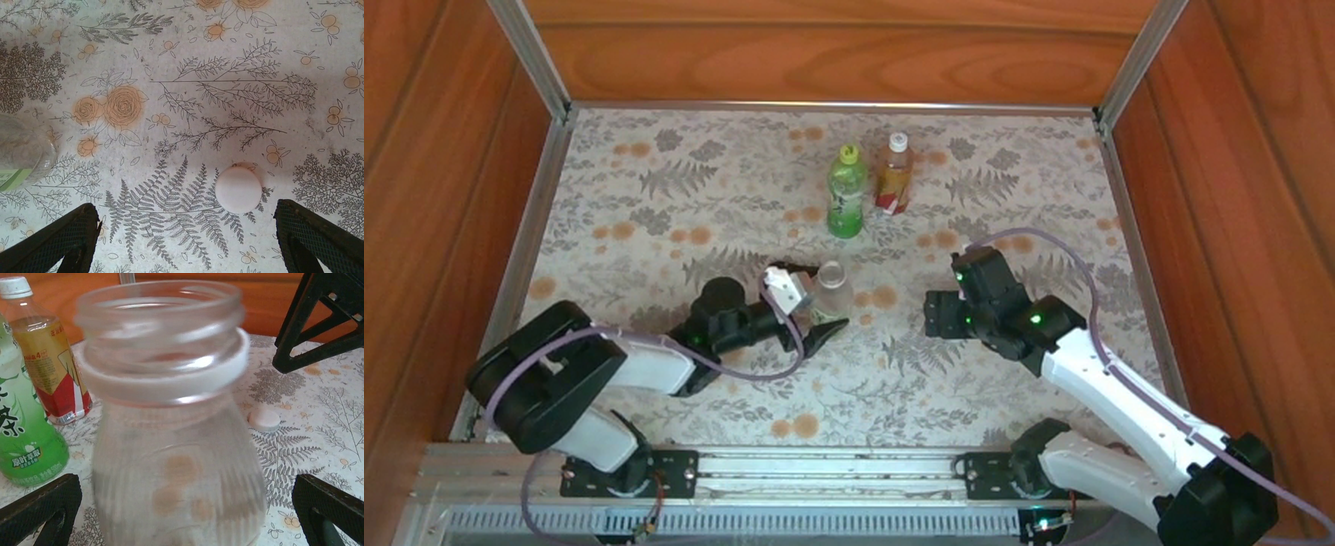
Estimate how far the open bottle at [170, 415] sits to the left or right of the gripper tips.
a) 2.1 centimetres to the left
b) 2.1 centimetres to the right
=> a
What's the approach distance from the fingertips to the open bottle at [170, 415]?
a) 12.5 centimetres
b) 21.6 centimetres
=> b
